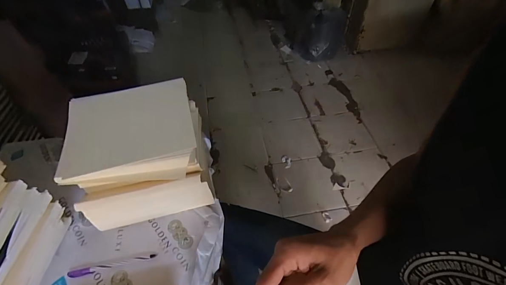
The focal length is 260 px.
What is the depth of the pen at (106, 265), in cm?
44.3
